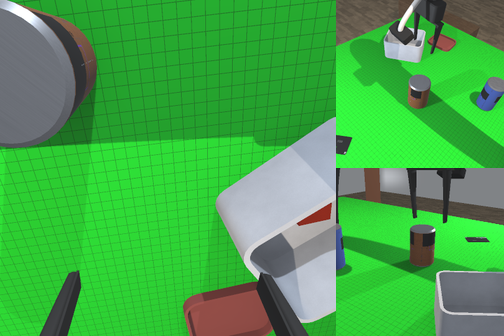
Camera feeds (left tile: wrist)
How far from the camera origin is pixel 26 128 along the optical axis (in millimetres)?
139

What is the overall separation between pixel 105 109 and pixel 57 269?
21.4 centimetres

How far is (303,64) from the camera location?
25.5 centimetres

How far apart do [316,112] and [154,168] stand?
0.572 ft

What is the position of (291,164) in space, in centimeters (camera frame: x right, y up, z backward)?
(12.1, 0.3, -27.0)

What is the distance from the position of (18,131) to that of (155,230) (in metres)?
0.21

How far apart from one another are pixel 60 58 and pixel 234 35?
0.17 m

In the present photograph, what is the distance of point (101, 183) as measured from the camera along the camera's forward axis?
28.1cm

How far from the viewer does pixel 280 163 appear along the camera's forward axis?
0.919 feet

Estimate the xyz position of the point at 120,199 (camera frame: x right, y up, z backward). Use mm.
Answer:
(-54, -36, -293)

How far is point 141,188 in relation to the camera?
0.951ft

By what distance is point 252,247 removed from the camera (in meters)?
0.23

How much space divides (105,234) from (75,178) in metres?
0.08

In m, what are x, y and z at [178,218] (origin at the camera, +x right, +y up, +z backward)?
(0.012, -0.060, -0.314)

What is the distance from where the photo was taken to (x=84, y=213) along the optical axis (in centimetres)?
29.5

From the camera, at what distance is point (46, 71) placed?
128 millimetres

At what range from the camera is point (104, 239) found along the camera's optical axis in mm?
314
